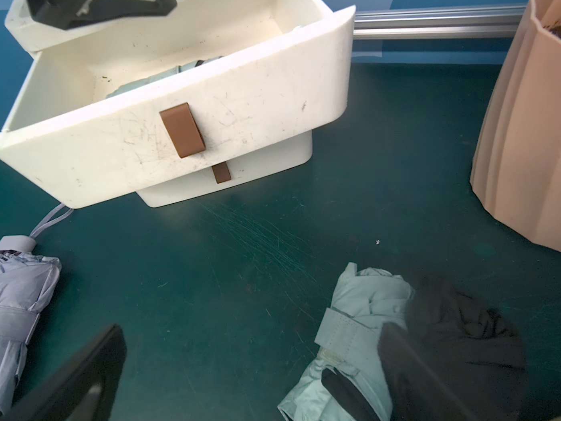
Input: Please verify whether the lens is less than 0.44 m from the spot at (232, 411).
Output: Yes
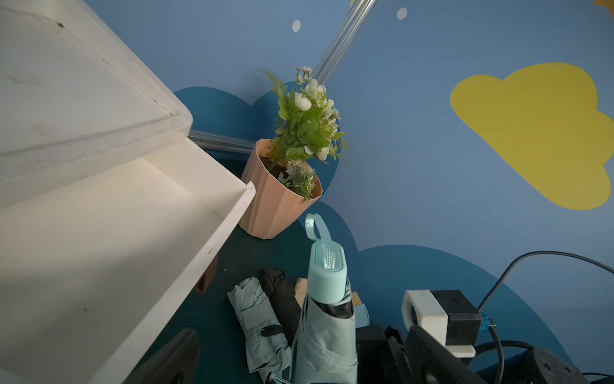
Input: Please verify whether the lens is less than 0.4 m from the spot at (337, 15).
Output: No
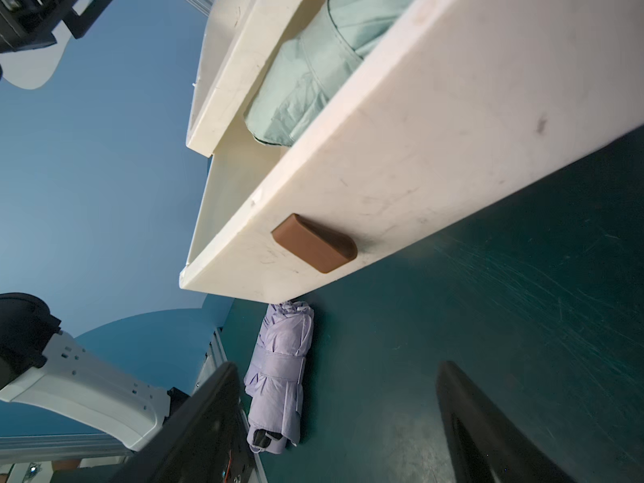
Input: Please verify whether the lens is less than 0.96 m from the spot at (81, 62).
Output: Yes
